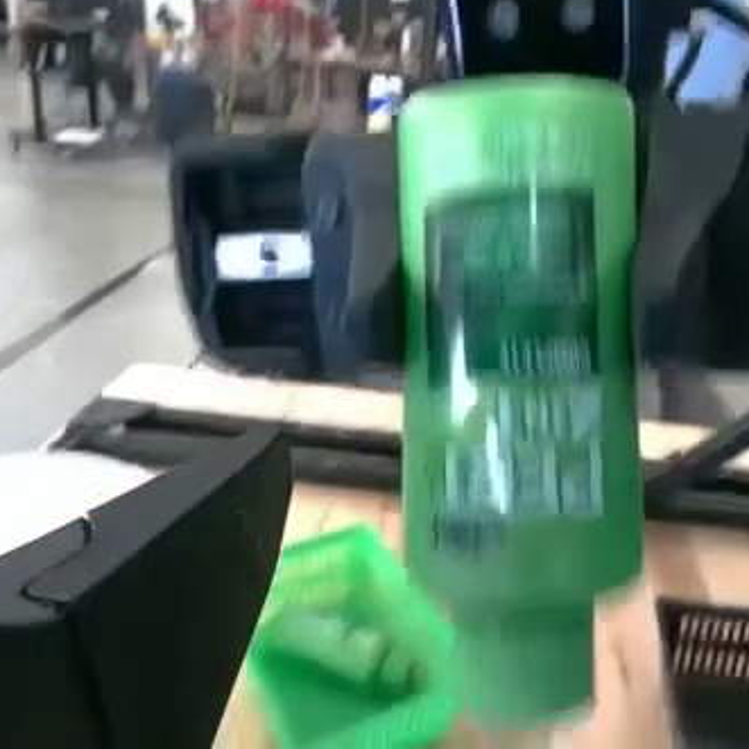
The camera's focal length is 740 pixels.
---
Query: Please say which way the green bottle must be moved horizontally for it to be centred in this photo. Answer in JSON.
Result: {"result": "left"}
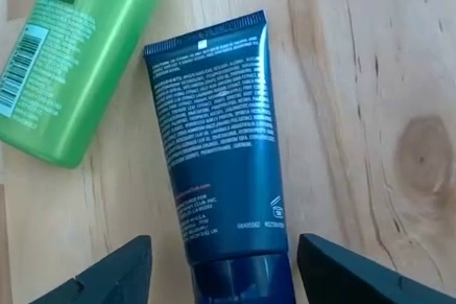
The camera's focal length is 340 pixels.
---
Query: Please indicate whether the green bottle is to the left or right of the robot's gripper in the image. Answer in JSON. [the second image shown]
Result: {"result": "left"}
